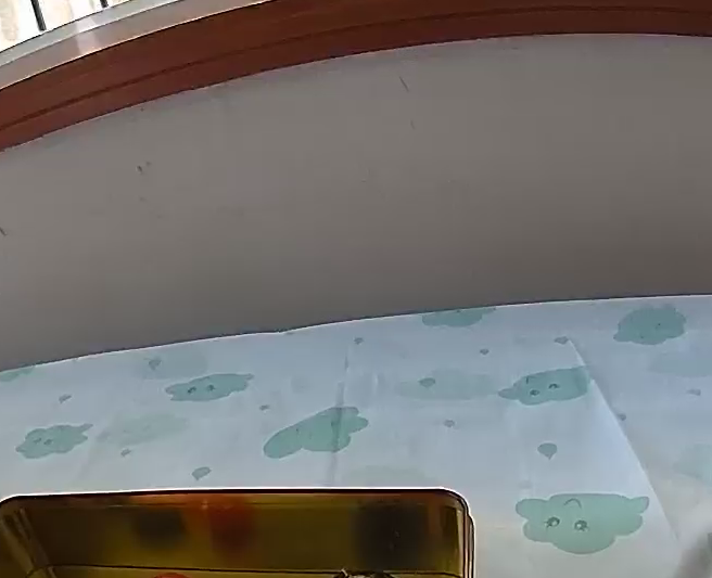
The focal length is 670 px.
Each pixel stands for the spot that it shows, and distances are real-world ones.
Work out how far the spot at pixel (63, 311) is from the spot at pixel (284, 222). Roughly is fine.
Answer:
~28 cm
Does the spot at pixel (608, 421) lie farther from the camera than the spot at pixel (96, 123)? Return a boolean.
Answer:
False
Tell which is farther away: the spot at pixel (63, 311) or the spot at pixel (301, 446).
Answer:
The spot at pixel (63, 311)
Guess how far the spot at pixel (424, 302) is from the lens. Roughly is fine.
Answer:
~66 cm
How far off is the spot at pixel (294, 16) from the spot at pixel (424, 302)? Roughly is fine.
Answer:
~30 cm
